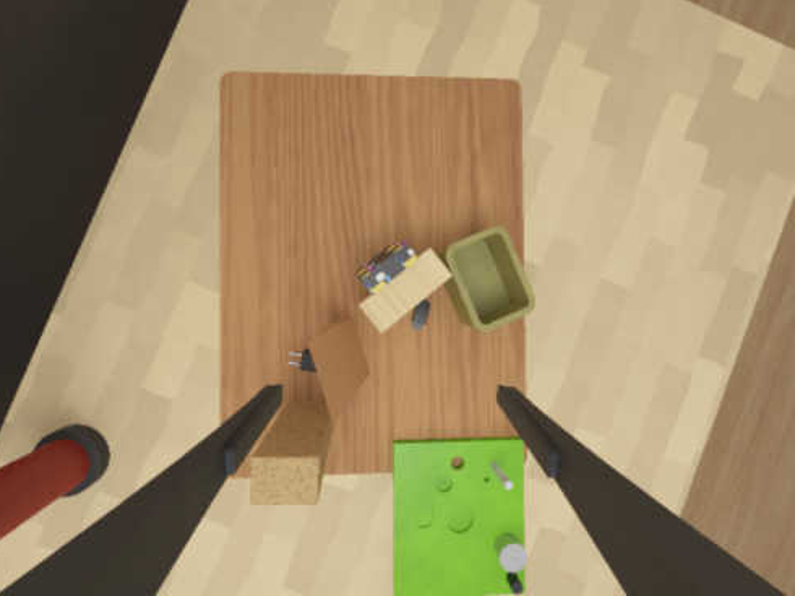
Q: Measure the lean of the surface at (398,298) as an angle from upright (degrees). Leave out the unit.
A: 90
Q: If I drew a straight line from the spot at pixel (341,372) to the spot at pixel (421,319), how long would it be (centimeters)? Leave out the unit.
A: 15
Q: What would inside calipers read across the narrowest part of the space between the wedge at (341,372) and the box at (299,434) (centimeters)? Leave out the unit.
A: 3
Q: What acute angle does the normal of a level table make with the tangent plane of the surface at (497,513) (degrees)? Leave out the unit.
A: 90
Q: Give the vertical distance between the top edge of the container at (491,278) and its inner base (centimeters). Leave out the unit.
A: 6
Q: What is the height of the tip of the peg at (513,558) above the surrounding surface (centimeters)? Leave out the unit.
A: 2
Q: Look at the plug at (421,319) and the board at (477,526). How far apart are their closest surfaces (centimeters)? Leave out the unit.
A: 16
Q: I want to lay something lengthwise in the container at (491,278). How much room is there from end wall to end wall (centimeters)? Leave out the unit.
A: 10
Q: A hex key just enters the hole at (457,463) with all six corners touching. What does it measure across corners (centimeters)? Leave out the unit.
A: 2
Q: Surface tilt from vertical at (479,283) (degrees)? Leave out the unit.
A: 90
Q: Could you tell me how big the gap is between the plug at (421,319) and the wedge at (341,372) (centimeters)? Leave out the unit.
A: 8
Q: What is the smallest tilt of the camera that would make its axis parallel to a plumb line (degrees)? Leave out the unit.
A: 6
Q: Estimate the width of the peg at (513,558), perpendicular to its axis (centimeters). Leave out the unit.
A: 4
